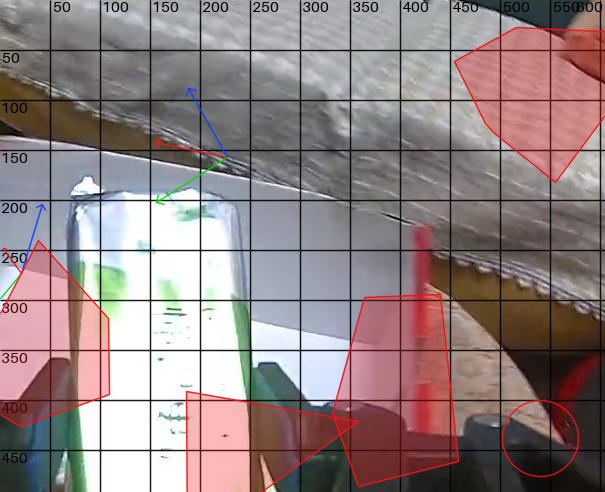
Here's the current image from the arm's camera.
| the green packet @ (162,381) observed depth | 5.1 inches |
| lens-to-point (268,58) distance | 37.4 inches |
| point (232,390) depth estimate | 5.3 inches |
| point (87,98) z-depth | 42.9 inches |
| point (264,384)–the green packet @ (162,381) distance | 0.8 inches |
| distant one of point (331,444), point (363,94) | point (363,94) |
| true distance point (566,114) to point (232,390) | 38.5 inches |
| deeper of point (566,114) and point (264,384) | point (566,114) |
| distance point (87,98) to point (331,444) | 43.1 inches |
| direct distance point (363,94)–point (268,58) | 5.9 inches |
